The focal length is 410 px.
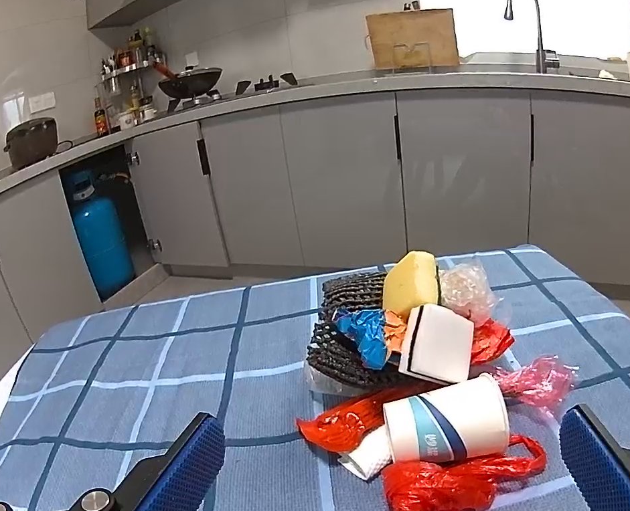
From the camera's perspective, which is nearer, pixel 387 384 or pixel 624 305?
pixel 387 384

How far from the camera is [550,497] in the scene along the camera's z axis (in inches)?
9.29

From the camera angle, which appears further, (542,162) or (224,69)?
(224,69)

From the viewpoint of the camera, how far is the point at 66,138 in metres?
1.936

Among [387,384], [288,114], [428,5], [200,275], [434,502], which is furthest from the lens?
[200,275]

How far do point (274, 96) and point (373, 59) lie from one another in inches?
24.50

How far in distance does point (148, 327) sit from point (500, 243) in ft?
3.737

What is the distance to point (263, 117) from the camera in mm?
1477

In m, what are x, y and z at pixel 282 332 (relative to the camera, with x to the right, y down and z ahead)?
(-0.043, 0.097, 0.524)

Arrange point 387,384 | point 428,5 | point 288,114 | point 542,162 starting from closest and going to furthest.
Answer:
point 387,384
point 542,162
point 288,114
point 428,5

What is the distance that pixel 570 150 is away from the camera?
3.514 feet

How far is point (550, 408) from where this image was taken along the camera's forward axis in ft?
1.032

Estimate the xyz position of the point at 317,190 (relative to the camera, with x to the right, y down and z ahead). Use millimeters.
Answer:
(6, -237, 1511)

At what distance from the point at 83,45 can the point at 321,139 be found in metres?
1.723

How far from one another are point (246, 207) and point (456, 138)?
2.853 feet

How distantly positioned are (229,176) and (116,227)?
683 millimetres

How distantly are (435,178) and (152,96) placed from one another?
1.844 m

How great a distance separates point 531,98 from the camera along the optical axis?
1064 millimetres

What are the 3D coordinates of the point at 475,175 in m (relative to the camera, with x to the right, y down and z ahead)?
(0.505, -0.267, 1.247)

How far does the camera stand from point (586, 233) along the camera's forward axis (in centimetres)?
114.7

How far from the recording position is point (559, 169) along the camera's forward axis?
3.648 feet

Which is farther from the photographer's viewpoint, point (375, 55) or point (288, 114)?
point (375, 55)

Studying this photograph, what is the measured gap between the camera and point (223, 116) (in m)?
1.545
